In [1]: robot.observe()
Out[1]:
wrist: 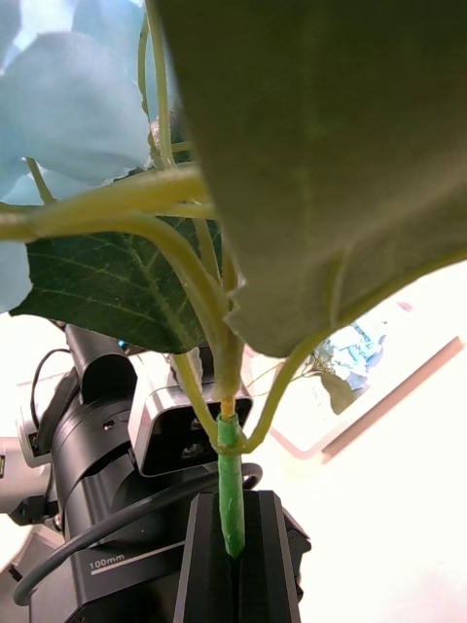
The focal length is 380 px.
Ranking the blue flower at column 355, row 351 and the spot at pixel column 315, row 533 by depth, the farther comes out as the blue flower at column 355, row 351.
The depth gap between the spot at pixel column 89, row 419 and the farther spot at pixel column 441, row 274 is 50.9 cm.
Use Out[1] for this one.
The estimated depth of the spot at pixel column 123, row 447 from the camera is 20.0 cm.
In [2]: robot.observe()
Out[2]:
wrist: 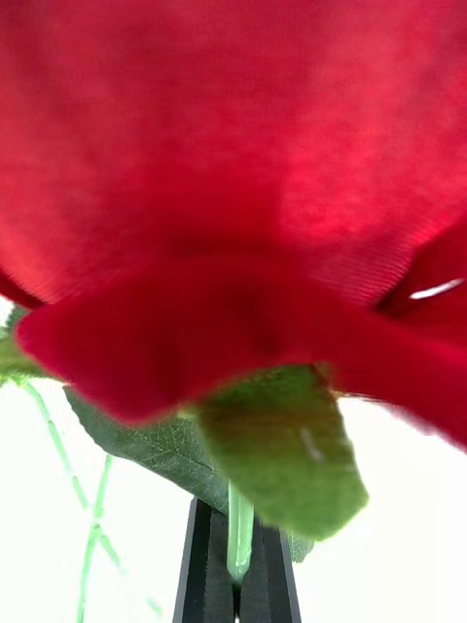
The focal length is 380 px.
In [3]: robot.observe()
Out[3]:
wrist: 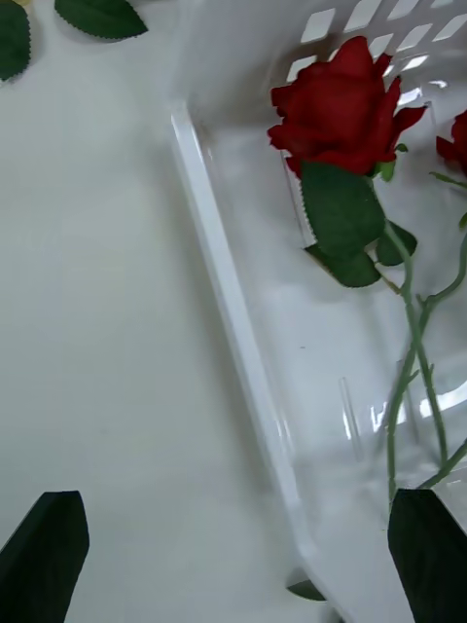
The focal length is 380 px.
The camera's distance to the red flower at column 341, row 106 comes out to 19.3 cm.
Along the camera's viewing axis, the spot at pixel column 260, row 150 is 26.2 cm out.
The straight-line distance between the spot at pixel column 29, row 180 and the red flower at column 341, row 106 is 20.8 cm.
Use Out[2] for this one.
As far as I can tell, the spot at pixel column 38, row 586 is 20.9 cm from the camera.
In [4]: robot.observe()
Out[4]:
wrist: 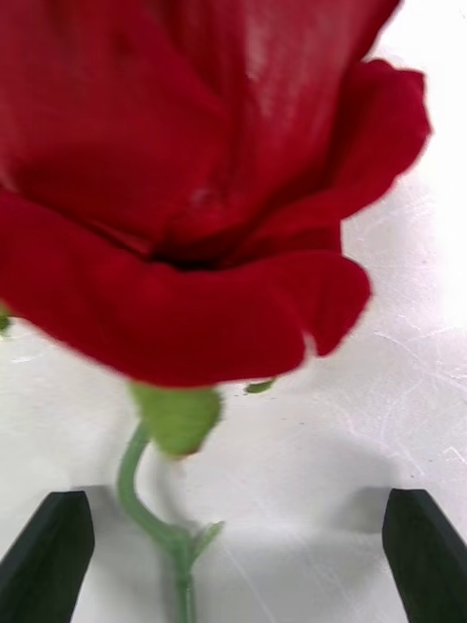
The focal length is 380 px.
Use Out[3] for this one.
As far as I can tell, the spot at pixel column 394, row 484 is 30.6 cm from the camera.
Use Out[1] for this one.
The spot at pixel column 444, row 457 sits 49.4 cm from the camera.
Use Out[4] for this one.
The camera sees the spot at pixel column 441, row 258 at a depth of 9.4 cm.
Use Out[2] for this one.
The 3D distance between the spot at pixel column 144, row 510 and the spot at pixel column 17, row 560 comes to 6.9 cm.
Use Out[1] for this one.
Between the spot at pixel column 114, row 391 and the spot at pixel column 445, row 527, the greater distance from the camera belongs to the spot at pixel column 445, row 527.
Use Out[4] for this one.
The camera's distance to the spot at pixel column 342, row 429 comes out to 10.1 cm.
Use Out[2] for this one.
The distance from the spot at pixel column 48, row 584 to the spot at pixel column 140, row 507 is 6.8 cm.
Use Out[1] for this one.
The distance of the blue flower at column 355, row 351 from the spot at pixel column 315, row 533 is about 31.4 cm.
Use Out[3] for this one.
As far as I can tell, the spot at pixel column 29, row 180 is 26.4 cm from the camera.
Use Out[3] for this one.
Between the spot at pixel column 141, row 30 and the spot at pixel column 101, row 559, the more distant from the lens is the spot at pixel column 101, row 559.
